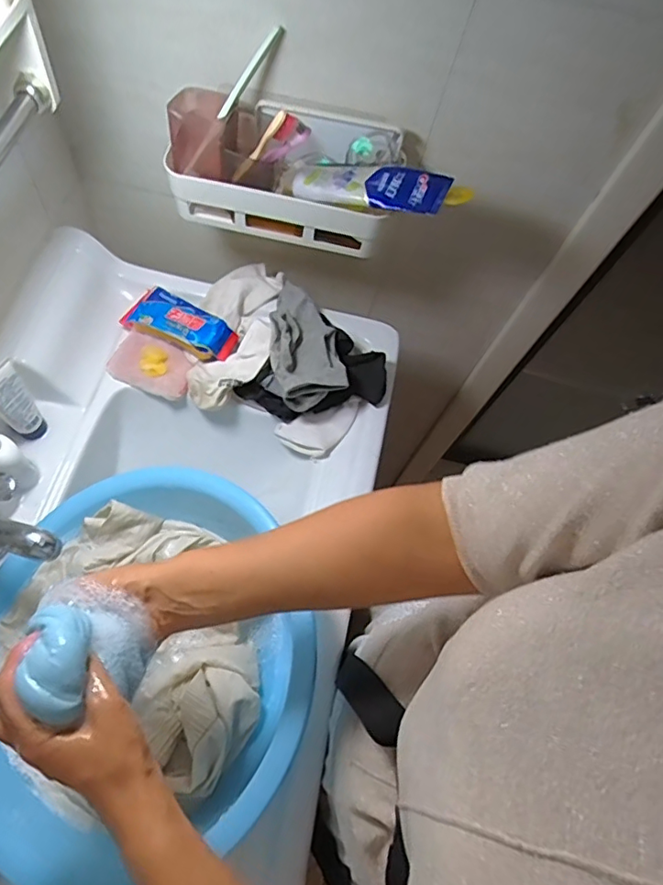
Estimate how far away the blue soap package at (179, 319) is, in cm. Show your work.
Edges: (133, 304), (236, 348)
True span ≈ 14.7 cm
Span in pixels = √((236 − 133)² + (348 − 304)²) = 112 px
Focal length ≈ 540 px
Distance = focal length × true span / span in pixels = 540 × 14.7 / 112 = 70.9 cm
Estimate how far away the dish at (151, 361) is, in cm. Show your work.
Edges: (111, 355), (187, 388)
True span ≈ 11.1 cm
Span in pixels = √((187 − 111)² + (388 − 355)²) = 83 px
Distance = focal length × true span / span in pixels = 540 × 11.1 / 83 = 72.2 cm
